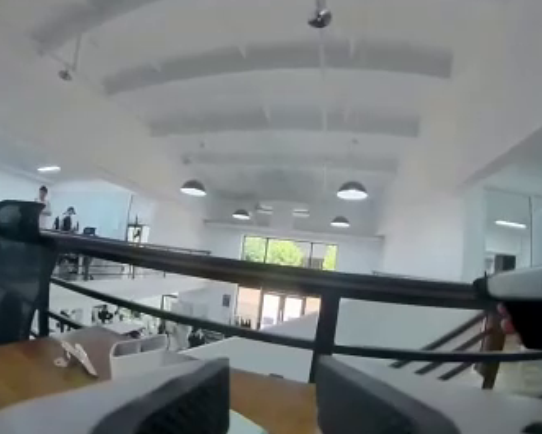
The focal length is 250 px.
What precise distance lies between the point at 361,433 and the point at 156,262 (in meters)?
0.868

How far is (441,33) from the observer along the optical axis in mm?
2178

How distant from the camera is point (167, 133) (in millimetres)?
4739

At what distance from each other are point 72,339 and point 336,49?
3.668m

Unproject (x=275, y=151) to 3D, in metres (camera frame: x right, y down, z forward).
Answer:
(0.103, -1.394, 5.161)

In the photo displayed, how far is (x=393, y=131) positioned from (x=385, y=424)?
4.765 m

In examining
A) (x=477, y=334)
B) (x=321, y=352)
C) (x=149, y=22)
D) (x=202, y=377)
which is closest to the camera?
(x=202, y=377)

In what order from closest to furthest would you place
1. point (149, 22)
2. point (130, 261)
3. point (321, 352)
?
point (321, 352)
point (130, 261)
point (149, 22)

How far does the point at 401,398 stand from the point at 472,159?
11.132 ft

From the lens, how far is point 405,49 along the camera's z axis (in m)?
2.586

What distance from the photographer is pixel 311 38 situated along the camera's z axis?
8.886 ft

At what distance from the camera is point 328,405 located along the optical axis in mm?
91

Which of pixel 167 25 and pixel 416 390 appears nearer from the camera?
pixel 416 390

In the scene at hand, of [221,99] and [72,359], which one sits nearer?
[72,359]

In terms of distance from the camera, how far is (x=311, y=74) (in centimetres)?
320.8

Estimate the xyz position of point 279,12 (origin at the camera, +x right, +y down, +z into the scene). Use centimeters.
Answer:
(9.1, -231.3, 236.5)

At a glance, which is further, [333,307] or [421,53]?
[421,53]

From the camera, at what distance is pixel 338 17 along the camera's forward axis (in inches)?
91.26

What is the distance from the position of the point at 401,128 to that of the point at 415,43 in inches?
67.90

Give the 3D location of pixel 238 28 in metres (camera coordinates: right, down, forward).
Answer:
(-0.395, -2.322, 2.644)

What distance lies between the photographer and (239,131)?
182.07 inches

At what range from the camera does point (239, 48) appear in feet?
9.737

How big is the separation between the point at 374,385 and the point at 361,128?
465.4 cm
